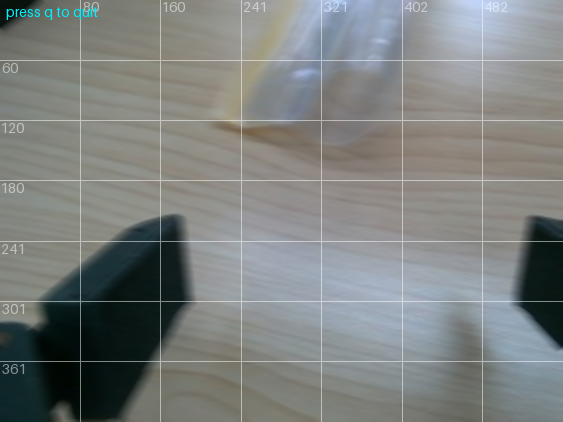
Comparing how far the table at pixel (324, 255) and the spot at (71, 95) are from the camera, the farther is the spot at (71, 95).
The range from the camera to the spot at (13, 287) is 137 mm.
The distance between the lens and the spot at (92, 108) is 175 mm.
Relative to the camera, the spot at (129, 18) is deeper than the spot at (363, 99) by 50 mm.
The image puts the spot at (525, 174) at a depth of 133 mm.
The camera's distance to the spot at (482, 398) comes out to 102 mm.
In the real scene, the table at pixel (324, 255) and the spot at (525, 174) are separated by 80 mm, point to point.
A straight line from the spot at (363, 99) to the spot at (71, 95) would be 130 mm long.
